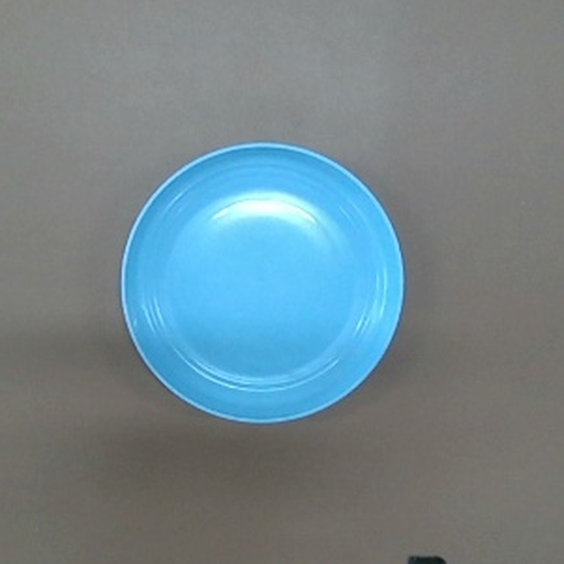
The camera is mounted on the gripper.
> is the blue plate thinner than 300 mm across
Yes.
